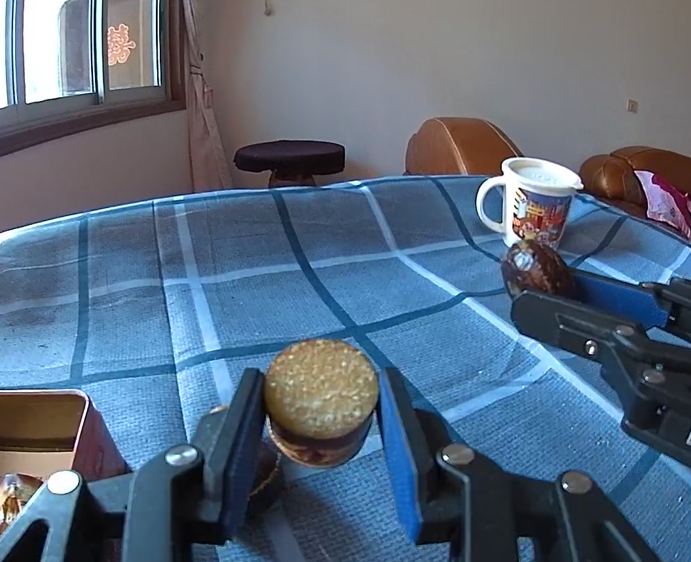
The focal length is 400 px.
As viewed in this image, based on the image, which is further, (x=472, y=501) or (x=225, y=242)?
(x=225, y=242)

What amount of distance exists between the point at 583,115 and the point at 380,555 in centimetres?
283.4

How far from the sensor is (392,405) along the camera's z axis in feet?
0.325

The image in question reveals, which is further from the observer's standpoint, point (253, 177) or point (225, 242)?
point (253, 177)

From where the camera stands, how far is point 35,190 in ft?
3.386

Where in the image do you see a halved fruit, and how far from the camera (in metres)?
[320, 401], 0.109 metres

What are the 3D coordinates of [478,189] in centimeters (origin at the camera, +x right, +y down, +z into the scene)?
(17.7, -12.0, 50.2)

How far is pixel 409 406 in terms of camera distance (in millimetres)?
98

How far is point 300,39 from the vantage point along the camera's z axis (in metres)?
2.111

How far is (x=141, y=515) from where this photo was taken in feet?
0.184

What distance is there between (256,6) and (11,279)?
2.440 m

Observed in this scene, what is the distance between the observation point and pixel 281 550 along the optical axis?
142 mm

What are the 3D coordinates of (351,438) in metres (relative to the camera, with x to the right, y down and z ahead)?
(0.002, 0.044, 0.106)

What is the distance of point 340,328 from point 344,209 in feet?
0.563

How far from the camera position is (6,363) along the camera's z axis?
0.220 metres

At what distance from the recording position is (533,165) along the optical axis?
45.1 centimetres

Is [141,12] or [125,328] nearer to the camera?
[125,328]

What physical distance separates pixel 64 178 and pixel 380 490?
1539mm

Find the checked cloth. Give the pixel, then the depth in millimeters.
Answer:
(201, 288), 325 millimeters
